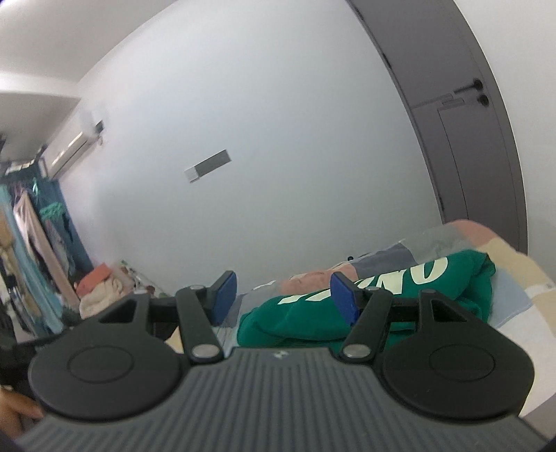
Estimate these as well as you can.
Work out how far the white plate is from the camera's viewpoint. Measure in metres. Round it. Not in frame
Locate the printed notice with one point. No printed notice in view
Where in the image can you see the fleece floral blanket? Not in the image
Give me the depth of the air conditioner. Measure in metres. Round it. 1.7 m
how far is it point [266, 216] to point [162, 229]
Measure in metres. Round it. 0.9 m
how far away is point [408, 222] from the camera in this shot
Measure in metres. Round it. 1.8 m
